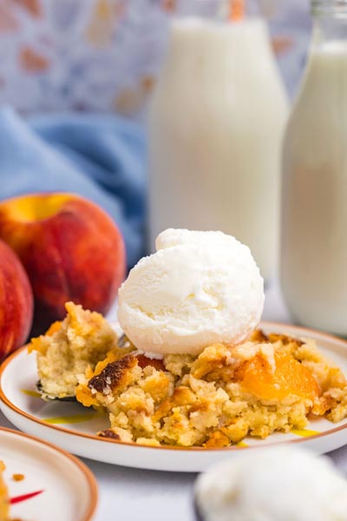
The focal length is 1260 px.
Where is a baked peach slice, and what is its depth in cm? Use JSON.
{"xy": [278, 379], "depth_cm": 49.1}
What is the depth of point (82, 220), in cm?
66.6
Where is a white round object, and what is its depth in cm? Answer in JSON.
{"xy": [191, 293], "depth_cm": 50.2}
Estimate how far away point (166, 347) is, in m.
0.502
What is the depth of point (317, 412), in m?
0.496
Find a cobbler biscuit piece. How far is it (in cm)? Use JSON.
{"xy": [72, 350], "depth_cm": 52.8}
